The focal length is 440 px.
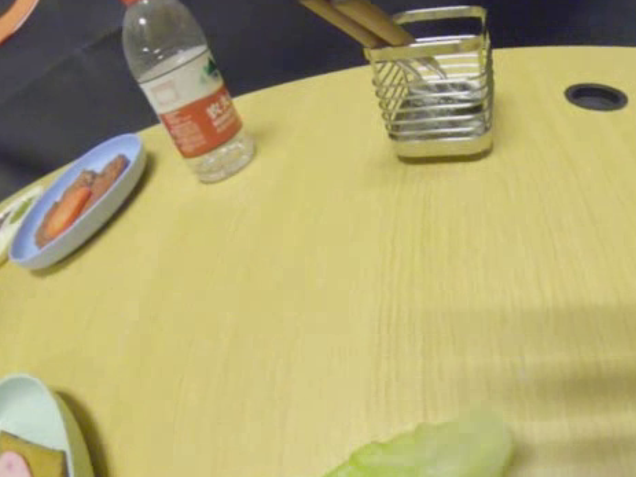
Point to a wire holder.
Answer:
[434, 88]

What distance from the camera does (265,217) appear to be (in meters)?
0.337

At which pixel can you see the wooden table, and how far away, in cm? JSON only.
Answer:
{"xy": [540, 286], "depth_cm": 20.8}

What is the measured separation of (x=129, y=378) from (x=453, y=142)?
0.938 feet

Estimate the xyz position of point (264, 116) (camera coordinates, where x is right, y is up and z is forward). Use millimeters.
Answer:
(-69, 158, 485)

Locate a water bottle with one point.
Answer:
[182, 83]

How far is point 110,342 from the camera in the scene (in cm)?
29.8

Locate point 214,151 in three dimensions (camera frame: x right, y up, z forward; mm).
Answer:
(-97, 89, 384)

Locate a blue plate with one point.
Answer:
(78, 200)

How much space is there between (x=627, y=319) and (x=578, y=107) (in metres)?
0.239

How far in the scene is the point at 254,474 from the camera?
7.22 inches

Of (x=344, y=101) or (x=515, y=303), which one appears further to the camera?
(x=344, y=101)

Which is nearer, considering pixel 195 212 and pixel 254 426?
pixel 254 426

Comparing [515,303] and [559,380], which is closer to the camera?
[559,380]

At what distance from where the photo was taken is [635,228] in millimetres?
212

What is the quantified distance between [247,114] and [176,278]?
0.270 meters

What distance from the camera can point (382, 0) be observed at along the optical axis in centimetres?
55.2

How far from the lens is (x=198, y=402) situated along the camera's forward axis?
0.751 feet

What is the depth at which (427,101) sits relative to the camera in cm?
29.7

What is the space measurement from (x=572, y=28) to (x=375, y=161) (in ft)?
1.538

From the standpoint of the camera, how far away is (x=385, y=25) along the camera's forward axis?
0.739 ft
